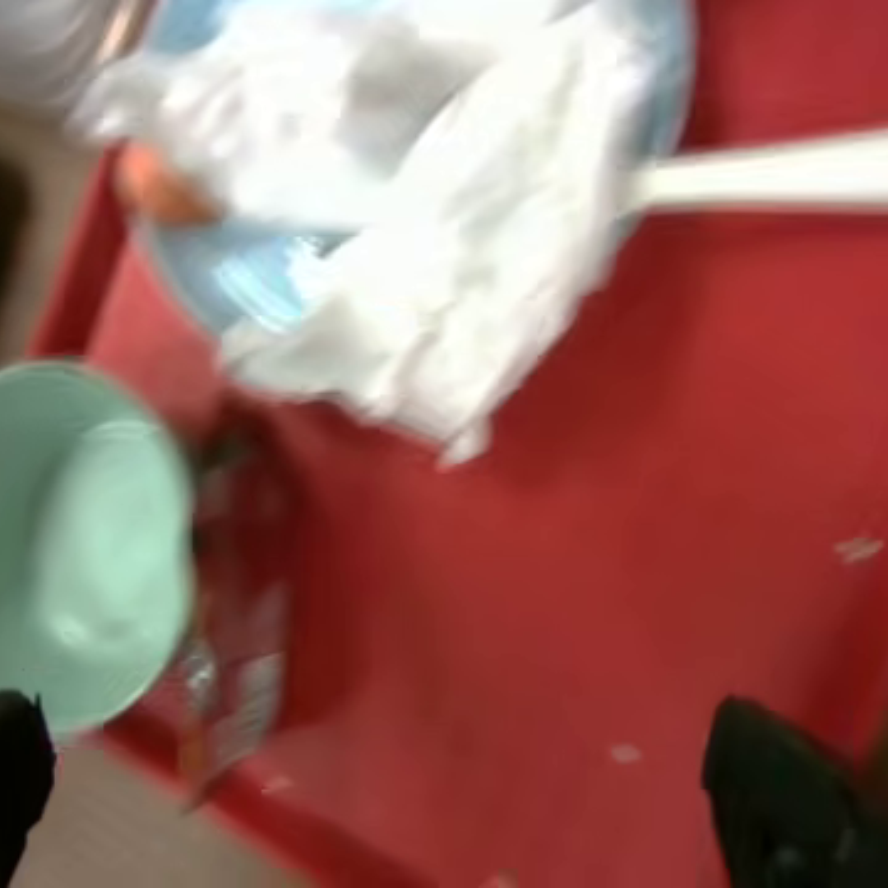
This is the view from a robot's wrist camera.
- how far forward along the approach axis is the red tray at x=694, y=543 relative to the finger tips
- About 13.2 cm.
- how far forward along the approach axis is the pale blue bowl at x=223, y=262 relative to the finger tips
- About 21.4 cm.
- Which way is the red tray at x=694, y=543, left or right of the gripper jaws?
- Confirmed: right.
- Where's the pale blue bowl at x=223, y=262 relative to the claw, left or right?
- I'm going with left.
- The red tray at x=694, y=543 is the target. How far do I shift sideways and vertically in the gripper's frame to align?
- It's 9.5 cm right and 5.5 cm down.
